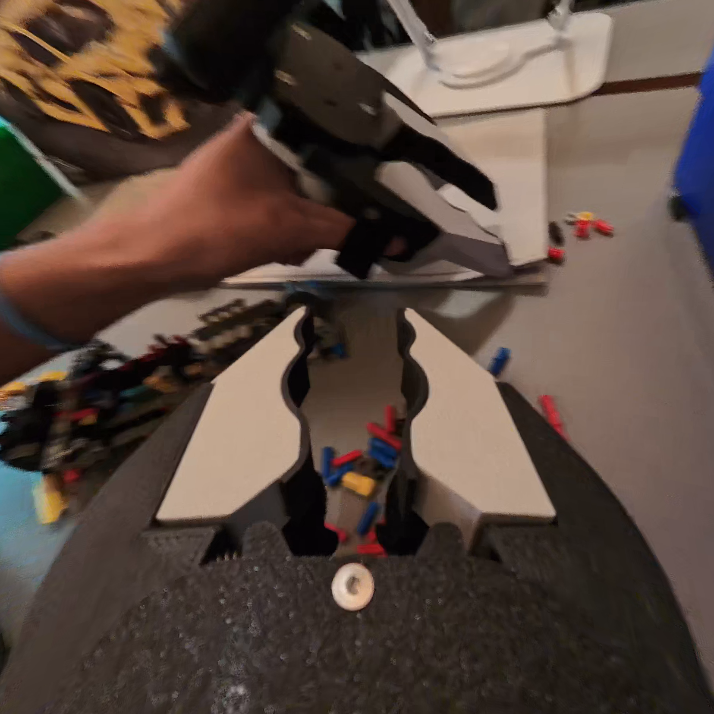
What is the depth value of the surface at x=247, y=201 (centimeters)? Answer in a sentence.

The estimated depth of the surface at x=247, y=201 from the camera is 16.6cm.

Depth to the surface at x=644, y=520, please. I need it in centimeters. Answer in a sentence.

The camera is separated from the surface at x=644, y=520 by 14.1cm.

Measure the surface at x=80, y=337 to the surface at x=644, y=520, straight line. I need it in centimeters. Answer in a sentence.

The straight-line distance between the surface at x=80, y=337 and the surface at x=644, y=520 is 28.5cm.

Where along the depth axis is the surface at x=38, y=394, counting from the camera (centimeters)? Answer in a sentence.

The surface at x=38, y=394 has a depth from the camera of 23.8cm.

Let me know the depth of the surface at x=64, y=520. I need it in centimeters. Answer in a sentence.

Looking through the camera, the surface at x=64, y=520 is about 22.2cm away.

